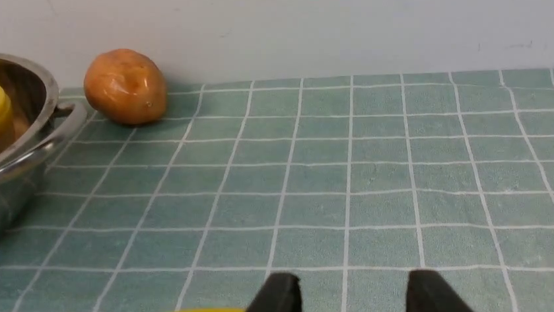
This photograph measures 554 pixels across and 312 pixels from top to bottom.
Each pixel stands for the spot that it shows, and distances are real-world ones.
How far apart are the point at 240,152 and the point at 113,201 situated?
0.103 meters

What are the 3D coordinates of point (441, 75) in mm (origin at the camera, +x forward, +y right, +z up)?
(563, 157, 78)

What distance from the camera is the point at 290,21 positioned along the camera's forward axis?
555mm

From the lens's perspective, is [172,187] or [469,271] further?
[172,187]

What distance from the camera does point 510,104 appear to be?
19.64 inches

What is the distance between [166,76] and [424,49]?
25.3cm

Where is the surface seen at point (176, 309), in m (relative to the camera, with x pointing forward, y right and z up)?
(0.345, -0.056, -0.087)

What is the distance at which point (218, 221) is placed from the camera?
0.413 metres

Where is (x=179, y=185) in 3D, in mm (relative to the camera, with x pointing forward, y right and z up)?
(457, -72, -22)

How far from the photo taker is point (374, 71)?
57.5 centimetres

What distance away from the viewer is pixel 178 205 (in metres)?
0.434

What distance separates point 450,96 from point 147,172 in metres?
0.267

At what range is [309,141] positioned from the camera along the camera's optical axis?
49.0cm

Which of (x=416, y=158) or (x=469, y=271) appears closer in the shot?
(x=469, y=271)

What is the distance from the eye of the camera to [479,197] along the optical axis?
15.56 inches

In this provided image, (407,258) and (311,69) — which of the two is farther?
(311,69)

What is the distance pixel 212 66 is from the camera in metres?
0.592

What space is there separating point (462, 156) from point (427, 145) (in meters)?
0.030

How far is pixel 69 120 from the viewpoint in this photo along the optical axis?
1.401 feet

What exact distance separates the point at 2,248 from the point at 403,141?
295 millimetres

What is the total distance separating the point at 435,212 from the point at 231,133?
20.0 centimetres
